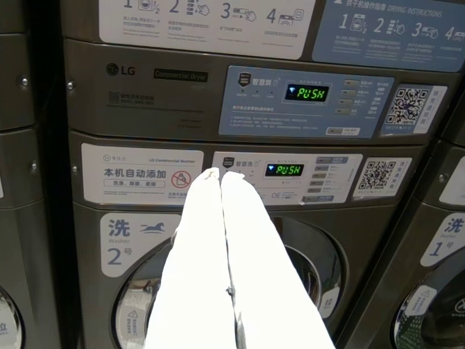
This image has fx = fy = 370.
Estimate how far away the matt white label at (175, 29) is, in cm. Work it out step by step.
True size ≈ 28.5 cm
Edge pixels: (99, 29), (308, 29)
Apparent size = 308 - 99 = 209 px
Depth = focal length * true size / apparent size = 370 * 28.5 / 209 = 50.5 cm
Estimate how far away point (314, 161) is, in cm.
64.6
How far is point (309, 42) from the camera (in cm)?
52.6
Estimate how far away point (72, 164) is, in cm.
60.7
